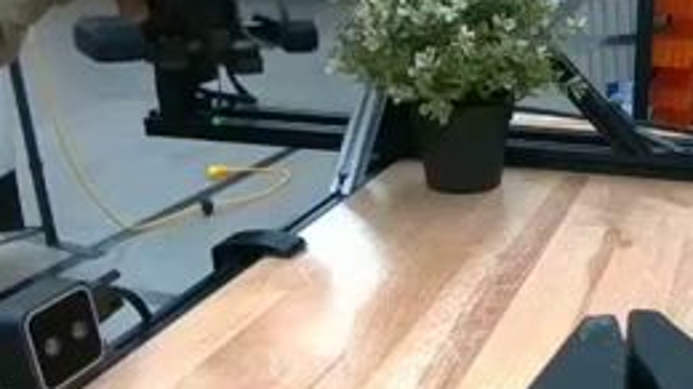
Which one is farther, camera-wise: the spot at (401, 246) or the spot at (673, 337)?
the spot at (401, 246)

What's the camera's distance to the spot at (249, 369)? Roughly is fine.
approximately 0.48 m

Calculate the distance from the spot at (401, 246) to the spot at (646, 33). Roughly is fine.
approximately 2.84 m

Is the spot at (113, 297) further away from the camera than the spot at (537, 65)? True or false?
false

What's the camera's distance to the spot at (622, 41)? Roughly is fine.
approximately 3.30 m

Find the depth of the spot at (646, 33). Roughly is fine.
approximately 3.16 m

